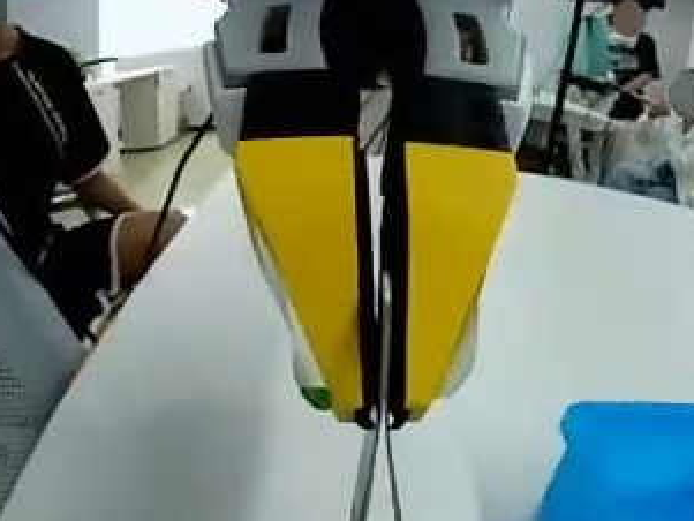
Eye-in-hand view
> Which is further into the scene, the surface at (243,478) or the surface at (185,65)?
the surface at (185,65)
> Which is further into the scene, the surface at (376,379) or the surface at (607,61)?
the surface at (607,61)
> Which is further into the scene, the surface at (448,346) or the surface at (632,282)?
the surface at (632,282)
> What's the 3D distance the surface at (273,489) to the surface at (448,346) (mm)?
143 mm
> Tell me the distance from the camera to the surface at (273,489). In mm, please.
184 mm
